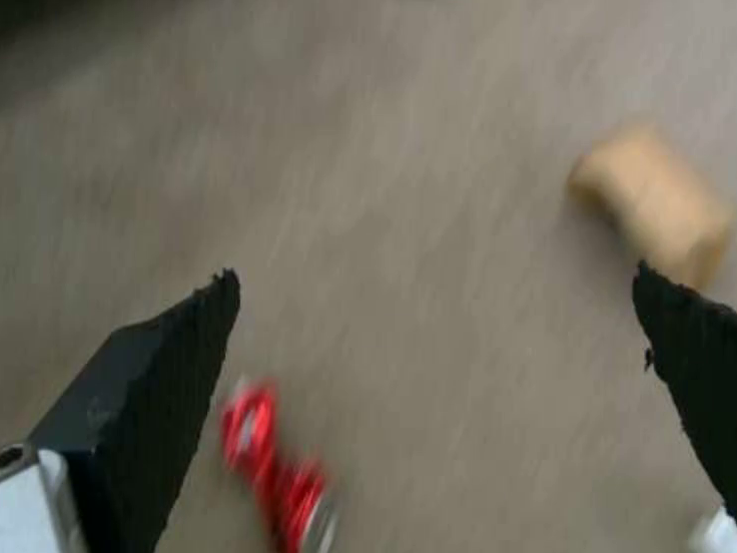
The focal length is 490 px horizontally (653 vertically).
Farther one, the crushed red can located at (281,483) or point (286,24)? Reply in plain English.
Farther: point (286,24)
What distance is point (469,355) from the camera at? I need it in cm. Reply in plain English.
Depth: 41.2 cm.
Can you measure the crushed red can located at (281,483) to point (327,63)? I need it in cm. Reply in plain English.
I'd say 40.9 cm.
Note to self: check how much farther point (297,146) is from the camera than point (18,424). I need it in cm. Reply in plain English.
Roughly 14.5 cm.
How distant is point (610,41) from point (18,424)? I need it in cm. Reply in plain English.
About 70.4 cm apart.
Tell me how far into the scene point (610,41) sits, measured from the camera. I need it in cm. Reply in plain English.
Approximately 61.7 cm.
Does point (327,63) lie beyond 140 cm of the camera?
no
